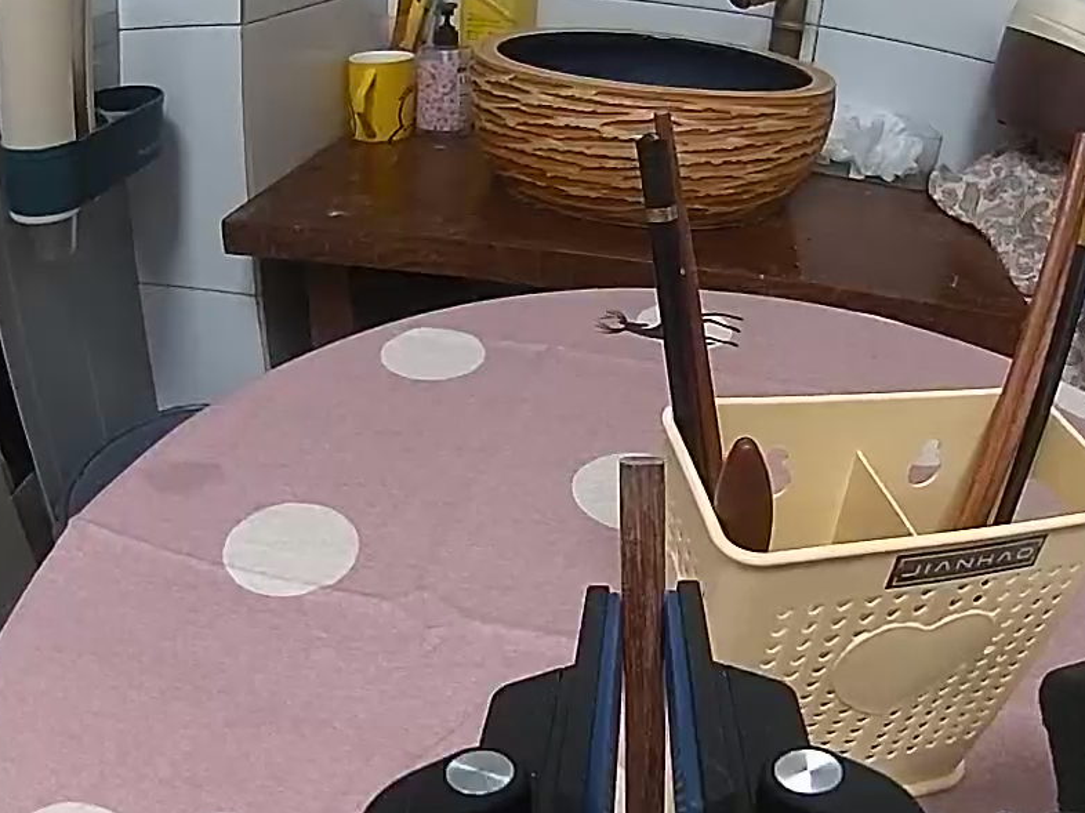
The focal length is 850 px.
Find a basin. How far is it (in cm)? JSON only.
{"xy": [561, 100], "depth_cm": 70.3}
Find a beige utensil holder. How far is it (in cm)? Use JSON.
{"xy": [899, 628], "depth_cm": 22.8}
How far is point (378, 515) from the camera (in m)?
0.418
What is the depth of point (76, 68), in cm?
53.9
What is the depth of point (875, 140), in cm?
101.6
